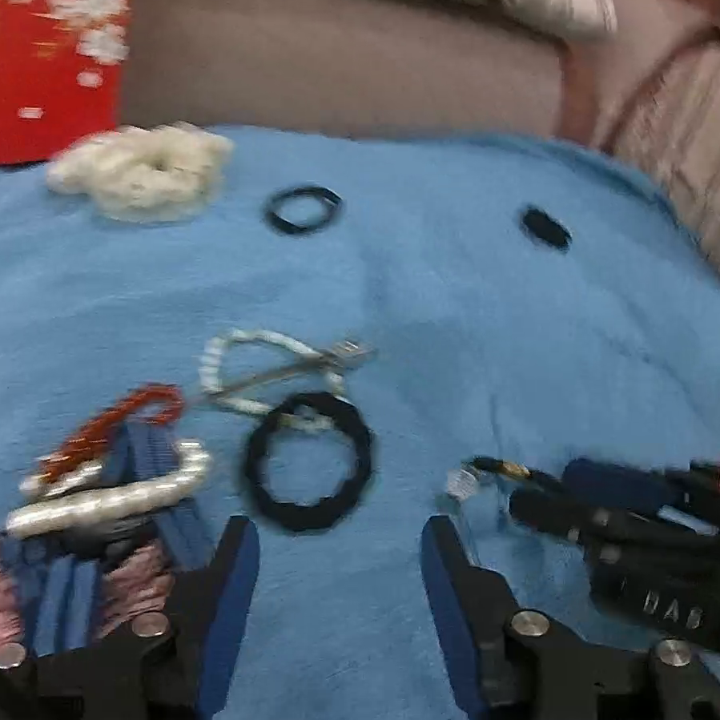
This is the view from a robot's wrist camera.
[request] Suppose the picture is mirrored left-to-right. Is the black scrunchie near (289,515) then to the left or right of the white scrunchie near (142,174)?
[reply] left
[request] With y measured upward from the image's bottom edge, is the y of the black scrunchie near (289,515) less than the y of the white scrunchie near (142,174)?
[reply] yes
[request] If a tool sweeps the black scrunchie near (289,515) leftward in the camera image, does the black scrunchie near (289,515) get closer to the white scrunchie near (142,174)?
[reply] yes
